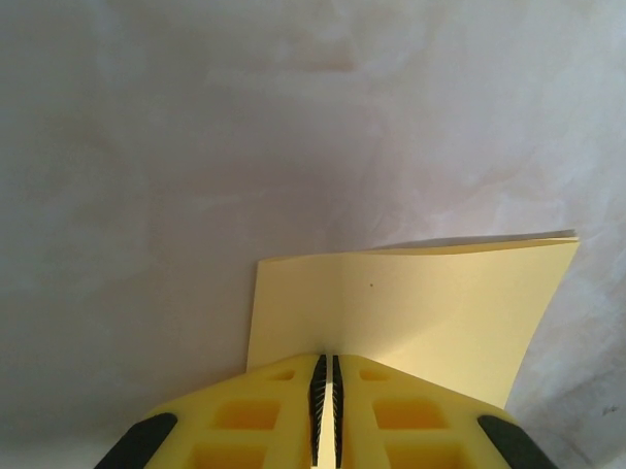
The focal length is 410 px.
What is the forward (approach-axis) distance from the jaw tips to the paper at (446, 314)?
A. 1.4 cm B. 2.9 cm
A
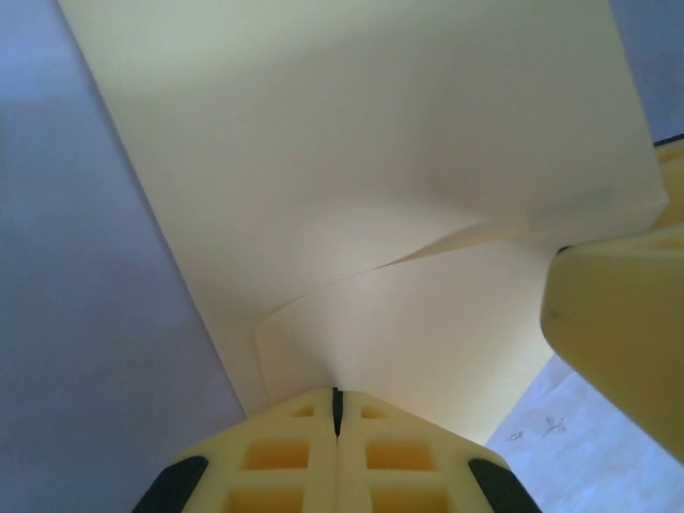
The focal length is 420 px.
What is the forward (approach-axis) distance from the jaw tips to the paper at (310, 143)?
1.0 cm
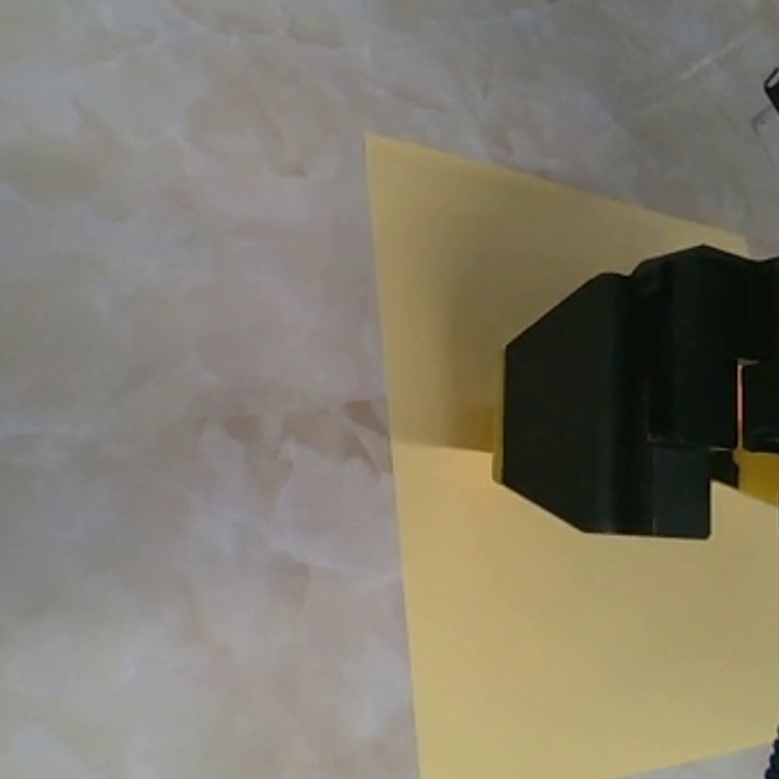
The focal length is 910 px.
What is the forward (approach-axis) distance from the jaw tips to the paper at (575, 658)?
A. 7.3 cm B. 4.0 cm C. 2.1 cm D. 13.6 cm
D
